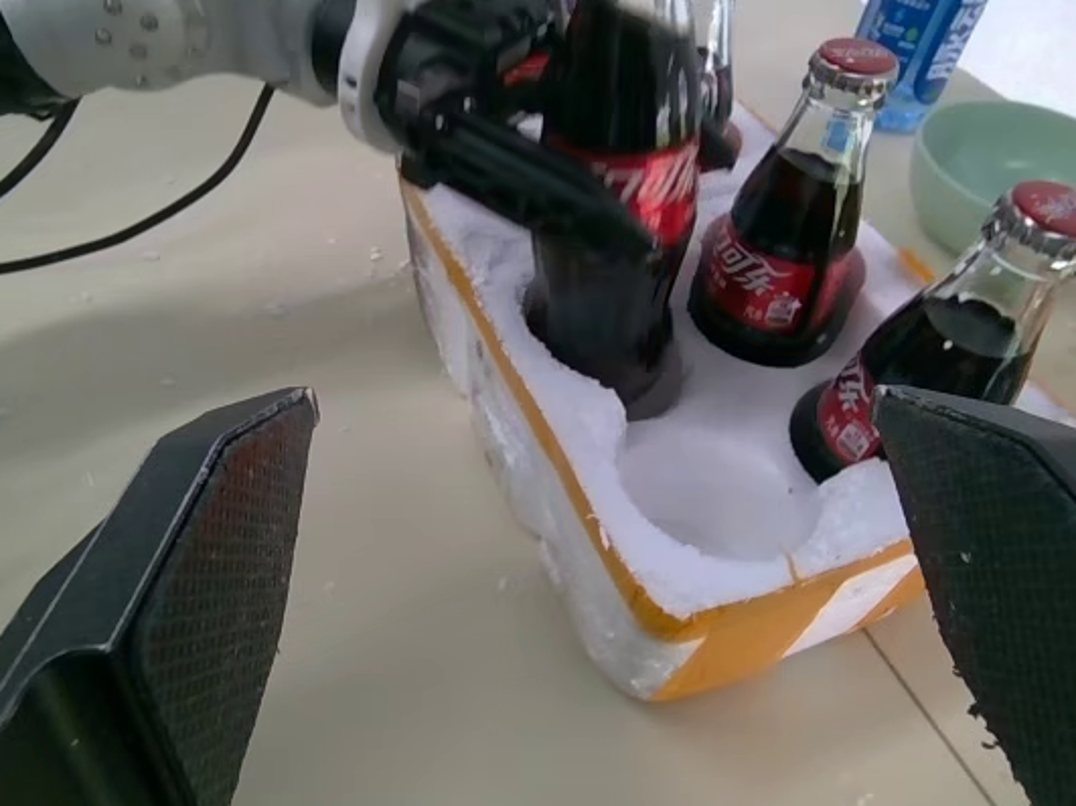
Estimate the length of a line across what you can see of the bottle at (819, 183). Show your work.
Actual span: about 12.3 cm
Edge pixels: (738, 355), (883, 49)
Span in the image = sqrt((883 - 738)^2 + (355 - 49)^2) = 339 px
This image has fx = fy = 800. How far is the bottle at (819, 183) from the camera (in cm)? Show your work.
Distance from the camera = focal length * actual span / span in the image = 800 * 12.3 / 339 = 29.0 cm
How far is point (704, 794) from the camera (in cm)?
27.8
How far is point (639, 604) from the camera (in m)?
0.234
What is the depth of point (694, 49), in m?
0.231
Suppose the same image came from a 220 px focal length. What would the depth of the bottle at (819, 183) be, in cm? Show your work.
Distance from the camera = focal length * actual span / span in the image = 220 * 12.3 / 339 = 8.0 cm
